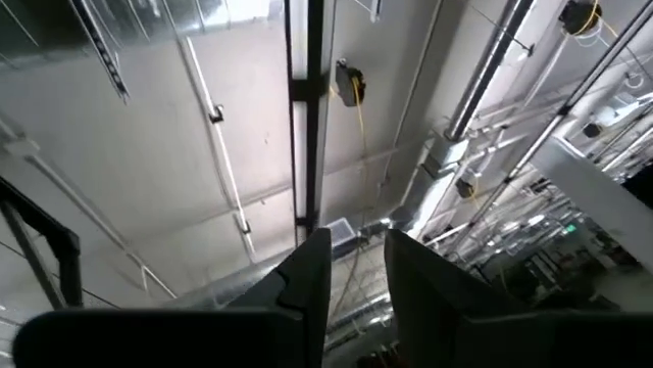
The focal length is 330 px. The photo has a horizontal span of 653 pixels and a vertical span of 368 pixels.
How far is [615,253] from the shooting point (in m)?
5.504

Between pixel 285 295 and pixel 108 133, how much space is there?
89.96 inches

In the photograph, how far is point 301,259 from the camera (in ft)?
0.267

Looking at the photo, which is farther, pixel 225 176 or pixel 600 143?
pixel 600 143

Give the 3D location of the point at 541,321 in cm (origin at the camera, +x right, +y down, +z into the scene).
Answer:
(2.6, 1.6, 4.0)

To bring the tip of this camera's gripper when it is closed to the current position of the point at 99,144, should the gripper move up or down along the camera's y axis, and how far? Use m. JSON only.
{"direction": "up", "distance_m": 0.260}

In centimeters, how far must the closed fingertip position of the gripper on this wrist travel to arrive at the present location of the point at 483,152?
488.4

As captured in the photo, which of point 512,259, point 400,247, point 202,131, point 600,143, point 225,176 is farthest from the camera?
point 512,259

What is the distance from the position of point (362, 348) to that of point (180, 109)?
194.02 inches

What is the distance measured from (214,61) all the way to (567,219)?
21.184 ft

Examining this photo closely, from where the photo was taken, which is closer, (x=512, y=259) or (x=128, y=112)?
(x=128, y=112)

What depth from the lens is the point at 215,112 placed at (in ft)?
6.838

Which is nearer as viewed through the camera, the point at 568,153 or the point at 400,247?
the point at 400,247

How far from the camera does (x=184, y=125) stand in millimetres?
2088

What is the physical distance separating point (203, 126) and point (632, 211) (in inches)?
224.64

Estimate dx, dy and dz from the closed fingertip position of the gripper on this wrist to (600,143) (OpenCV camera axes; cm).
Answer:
(444.5, -68.7, 520.2)

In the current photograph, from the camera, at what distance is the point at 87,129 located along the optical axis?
6.119 ft

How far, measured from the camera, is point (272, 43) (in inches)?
74.22

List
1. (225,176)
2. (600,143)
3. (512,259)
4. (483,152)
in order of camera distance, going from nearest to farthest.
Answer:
(225,176)
(483,152)
(600,143)
(512,259)

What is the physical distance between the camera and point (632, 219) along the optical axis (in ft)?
15.047

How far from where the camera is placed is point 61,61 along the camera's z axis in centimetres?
156.5

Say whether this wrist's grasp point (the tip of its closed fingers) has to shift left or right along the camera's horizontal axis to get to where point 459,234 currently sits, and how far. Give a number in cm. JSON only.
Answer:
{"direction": "right", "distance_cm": 231.0}

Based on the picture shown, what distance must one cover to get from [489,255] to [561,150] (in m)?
2.140

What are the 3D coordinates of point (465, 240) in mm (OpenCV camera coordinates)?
(2503, 1000, 5906)

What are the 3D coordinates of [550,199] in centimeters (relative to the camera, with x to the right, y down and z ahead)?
(391.8, 26.1, 572.4)

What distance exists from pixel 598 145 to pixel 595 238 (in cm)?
162.4

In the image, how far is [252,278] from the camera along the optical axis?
3.910 m
